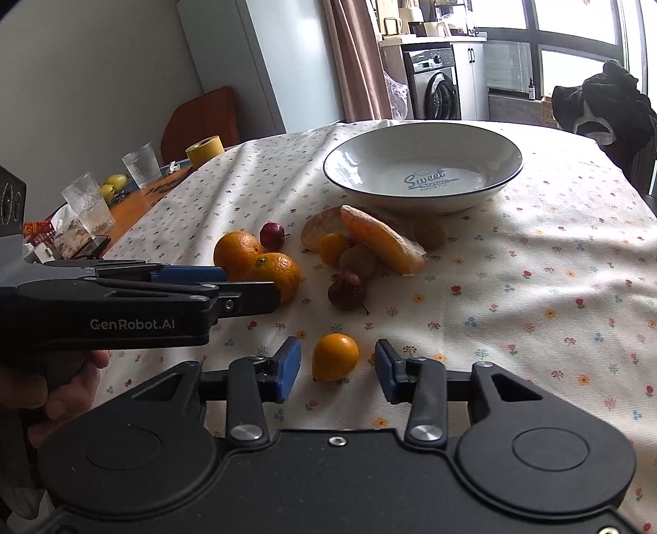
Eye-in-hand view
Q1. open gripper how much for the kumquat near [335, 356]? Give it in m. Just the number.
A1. 0.025

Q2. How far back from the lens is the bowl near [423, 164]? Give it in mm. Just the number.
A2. 329

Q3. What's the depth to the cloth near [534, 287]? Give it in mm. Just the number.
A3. 174

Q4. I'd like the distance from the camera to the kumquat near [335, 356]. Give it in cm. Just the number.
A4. 15.5

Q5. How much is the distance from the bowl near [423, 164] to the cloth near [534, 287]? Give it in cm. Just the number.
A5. 20.8

